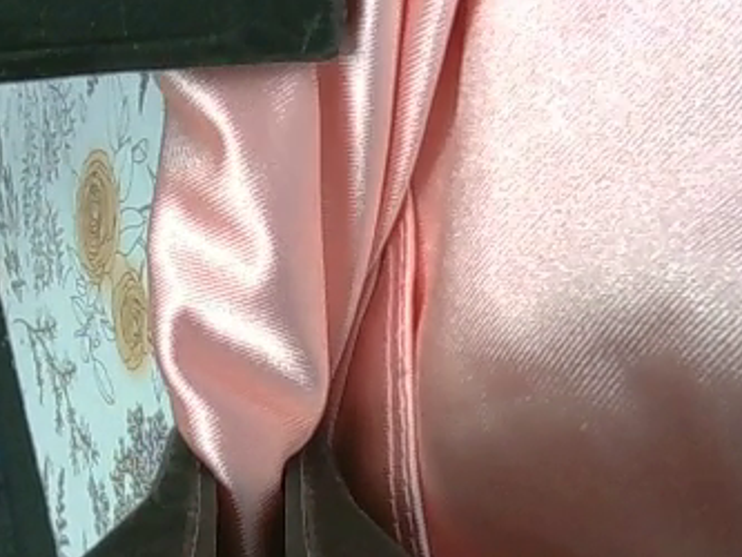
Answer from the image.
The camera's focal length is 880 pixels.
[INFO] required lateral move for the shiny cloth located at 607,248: Right
